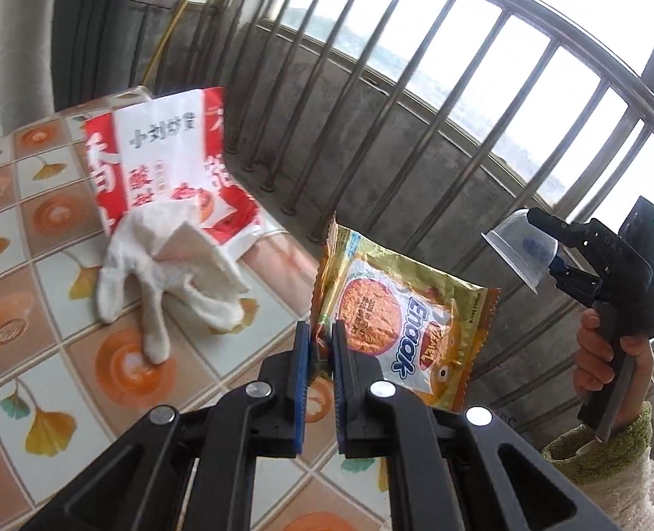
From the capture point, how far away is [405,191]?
0.982m

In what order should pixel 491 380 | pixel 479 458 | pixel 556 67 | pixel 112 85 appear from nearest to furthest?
1. pixel 479 458
2. pixel 556 67
3. pixel 112 85
4. pixel 491 380

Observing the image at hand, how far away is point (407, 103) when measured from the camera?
0.850m

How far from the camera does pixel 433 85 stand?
0.730 metres

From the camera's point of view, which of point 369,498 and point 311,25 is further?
point 311,25

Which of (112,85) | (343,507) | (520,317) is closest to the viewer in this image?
(343,507)

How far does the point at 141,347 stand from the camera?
0.209 m

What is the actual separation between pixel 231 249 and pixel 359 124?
862 millimetres

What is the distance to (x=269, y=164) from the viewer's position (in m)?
1.207

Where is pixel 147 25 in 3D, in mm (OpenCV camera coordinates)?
(-812, -1088, 909)

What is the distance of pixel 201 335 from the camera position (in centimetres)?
24.1

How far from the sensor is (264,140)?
1.190 metres

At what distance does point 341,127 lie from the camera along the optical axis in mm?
1009

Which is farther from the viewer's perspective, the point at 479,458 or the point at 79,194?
the point at 79,194

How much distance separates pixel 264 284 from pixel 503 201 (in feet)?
2.553

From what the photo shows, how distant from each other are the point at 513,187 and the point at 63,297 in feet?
3.198

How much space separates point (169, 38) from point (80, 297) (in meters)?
1.507

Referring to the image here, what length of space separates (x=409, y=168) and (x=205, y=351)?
0.750 meters

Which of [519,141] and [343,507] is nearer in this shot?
[343,507]

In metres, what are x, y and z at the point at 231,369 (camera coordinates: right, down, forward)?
(-0.076, 0.085, 0.233)

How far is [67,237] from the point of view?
9.01 inches

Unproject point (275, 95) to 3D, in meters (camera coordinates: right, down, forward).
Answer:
(-0.194, -0.652, 1.052)

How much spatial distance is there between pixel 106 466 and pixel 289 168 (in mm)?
1192
